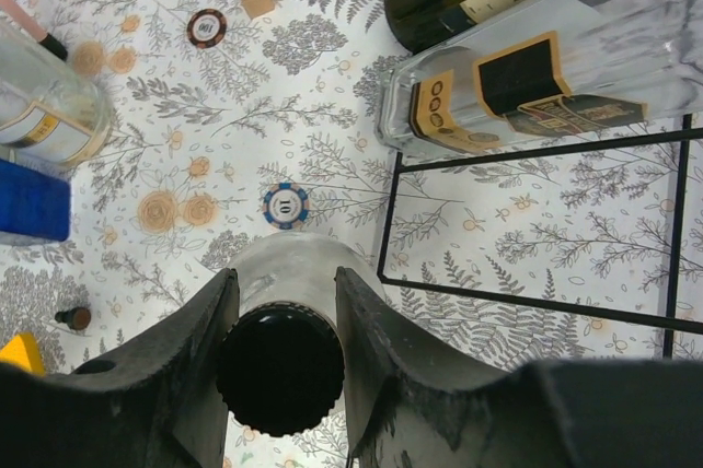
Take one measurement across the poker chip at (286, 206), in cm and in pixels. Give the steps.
Real size ≈ 3.9 cm
Opposite edges: (263, 206), (309, 206)
Apparent size = 309 - 263 = 46 px
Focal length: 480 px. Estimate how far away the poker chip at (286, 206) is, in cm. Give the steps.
Distance from the camera = focal length · real size / apparent size = 480 · 3.9 / 46 = 40.7 cm
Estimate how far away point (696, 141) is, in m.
0.334
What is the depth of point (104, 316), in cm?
42.4
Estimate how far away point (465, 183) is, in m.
0.368
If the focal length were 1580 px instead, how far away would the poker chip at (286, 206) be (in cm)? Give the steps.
Distance from the camera = focal length · real size / apparent size = 1580 · 3.9 / 46 = 134.0 cm
